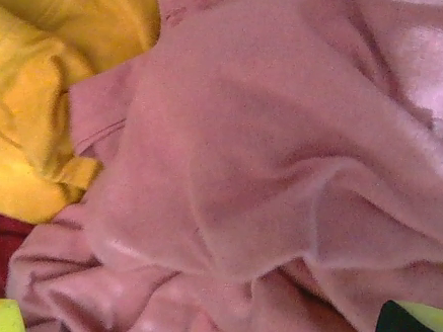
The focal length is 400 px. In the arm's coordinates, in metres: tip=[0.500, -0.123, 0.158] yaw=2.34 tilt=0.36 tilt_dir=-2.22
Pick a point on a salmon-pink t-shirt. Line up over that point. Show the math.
Salmon-pink t-shirt: pixel (279, 158)
Going straight down, the gripper lands at: (207, 269)
Gap right in the image ≈ 0.021 m
Gap up in the image ≈ 0.037 m
Image right, in the arm's axes = (cos(yaw), sin(yaw)) = (cos(2.34), sin(2.34)) = (-0.696, 0.718)
Image up, in the arm's axes = (-sin(yaw), cos(yaw)) = (-0.718, -0.696)
Move = gap right × image right + gap up × image up = 0.021 × (-0.696, 0.718) + 0.037 × (-0.718, -0.696) = (-0.041, -0.011) m
New position = tip + move = (0.500, -0.123) + (-0.041, -0.011) = (0.459, -0.134) m
Length of the move = √((-0.041)² + (-0.011)²) = 0.042 m
Already lined up (within 0.02 m)? 0.042 ≥ 0.02, so no
